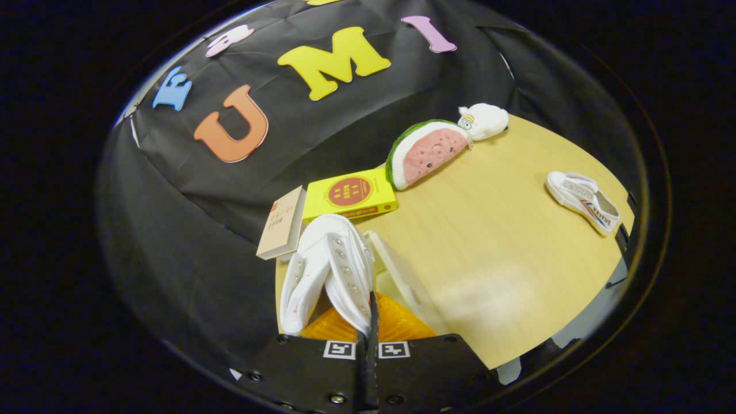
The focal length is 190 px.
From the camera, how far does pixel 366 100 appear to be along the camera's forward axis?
1.876 ft

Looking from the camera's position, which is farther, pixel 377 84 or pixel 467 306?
pixel 377 84

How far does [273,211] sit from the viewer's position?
60.0cm

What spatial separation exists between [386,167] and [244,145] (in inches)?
21.70

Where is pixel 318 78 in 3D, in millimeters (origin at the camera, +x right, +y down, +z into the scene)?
(-195, -532, 464)

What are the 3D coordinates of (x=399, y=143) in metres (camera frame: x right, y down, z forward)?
(0.071, -0.210, 0.479)

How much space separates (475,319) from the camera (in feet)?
0.787

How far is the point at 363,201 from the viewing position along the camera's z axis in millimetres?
486

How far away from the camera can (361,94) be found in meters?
0.551

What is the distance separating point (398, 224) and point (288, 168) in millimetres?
495

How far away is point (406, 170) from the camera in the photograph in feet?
1.596

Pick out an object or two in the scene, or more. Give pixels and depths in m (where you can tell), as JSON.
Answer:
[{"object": "wooden table", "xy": [494, 241], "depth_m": 0.322}, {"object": "white canvas shoe", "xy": [327, 259]}, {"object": "orange insole", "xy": [402, 325], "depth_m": 0.087}, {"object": "watermelon-slice plush", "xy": [429, 152], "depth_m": 0.465}, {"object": "small white plush", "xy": [483, 121], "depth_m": 0.441}, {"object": "clear plastic storage box", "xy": [397, 269]}]

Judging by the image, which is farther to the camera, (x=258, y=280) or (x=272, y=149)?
(x=258, y=280)

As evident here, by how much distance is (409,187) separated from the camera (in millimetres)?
549

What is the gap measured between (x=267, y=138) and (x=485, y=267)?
0.797m

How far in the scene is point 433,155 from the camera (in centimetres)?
47.0

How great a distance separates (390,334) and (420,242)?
0.353m
